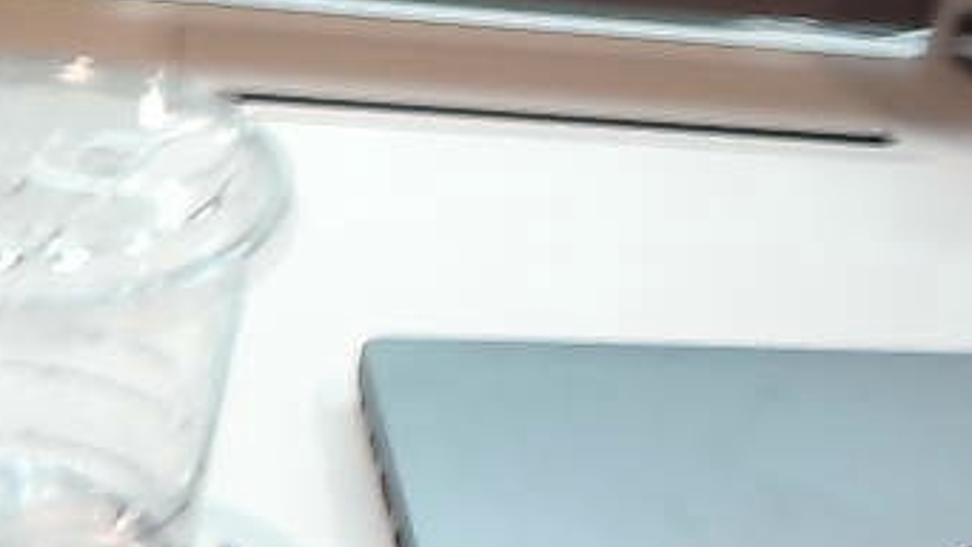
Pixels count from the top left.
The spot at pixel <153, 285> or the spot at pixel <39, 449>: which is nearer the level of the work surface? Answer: spot at pixel <39, 449>
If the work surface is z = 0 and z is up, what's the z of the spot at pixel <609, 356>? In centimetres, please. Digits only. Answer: 2.2
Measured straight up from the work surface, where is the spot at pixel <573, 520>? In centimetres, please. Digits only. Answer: 2.2
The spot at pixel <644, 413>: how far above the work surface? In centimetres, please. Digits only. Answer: 2.2
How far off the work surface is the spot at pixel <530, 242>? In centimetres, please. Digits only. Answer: 0.0
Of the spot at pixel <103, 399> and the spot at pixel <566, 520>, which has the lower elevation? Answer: spot at pixel <566, 520>
